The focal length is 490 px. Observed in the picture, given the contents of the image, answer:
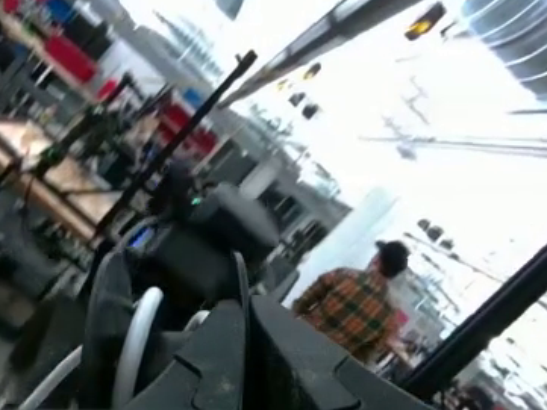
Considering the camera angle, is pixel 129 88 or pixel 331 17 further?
pixel 129 88

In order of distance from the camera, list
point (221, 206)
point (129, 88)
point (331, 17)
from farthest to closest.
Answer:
1. point (129, 88)
2. point (331, 17)
3. point (221, 206)

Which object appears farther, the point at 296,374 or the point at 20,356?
the point at 20,356

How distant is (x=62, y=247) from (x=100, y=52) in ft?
7.937

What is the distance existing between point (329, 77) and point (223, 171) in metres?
1.404

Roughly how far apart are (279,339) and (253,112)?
508.2 centimetres

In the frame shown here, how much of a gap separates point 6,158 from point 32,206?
23.3cm

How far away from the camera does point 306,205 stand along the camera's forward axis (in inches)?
200.15

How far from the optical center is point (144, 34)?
488.1cm

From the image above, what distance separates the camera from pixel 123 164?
122.94 inches

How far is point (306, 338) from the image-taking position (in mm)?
81

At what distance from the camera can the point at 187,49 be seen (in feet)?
16.133

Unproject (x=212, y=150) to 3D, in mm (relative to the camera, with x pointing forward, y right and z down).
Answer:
(5097, -644, -562)

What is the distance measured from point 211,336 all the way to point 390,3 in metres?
2.501

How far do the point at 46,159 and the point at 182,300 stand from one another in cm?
212.9

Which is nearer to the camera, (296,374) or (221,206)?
(296,374)

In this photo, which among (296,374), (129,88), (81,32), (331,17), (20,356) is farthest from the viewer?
(81,32)

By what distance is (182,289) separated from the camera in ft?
0.861

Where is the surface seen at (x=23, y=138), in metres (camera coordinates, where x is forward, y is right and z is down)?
(2.373, -1.282, -0.347)

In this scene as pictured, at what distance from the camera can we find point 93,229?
6.716 feet

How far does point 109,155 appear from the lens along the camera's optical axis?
306.3cm

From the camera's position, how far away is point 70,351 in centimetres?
23.9

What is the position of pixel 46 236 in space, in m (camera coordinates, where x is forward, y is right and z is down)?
(3.065, -1.508, 0.208)
